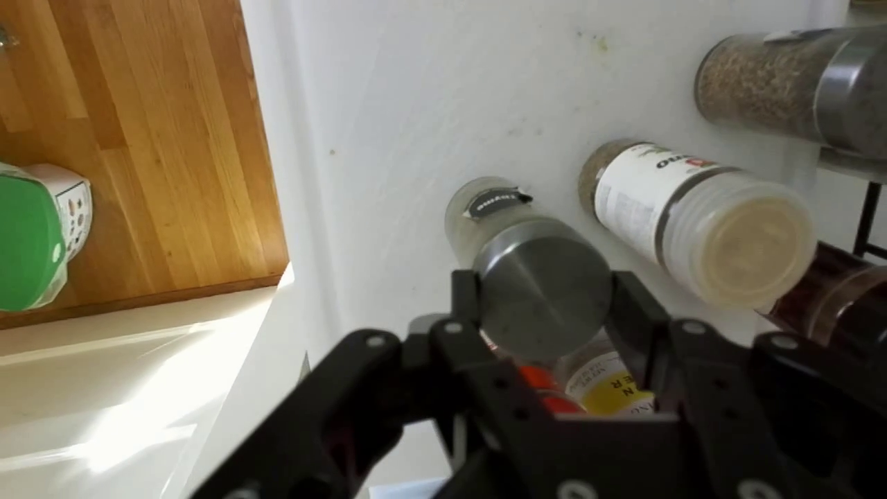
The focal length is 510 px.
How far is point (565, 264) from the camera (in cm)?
15.5
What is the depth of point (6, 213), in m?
0.94
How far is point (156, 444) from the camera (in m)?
0.77
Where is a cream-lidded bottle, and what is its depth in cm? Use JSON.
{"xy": [741, 239], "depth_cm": 16.3}
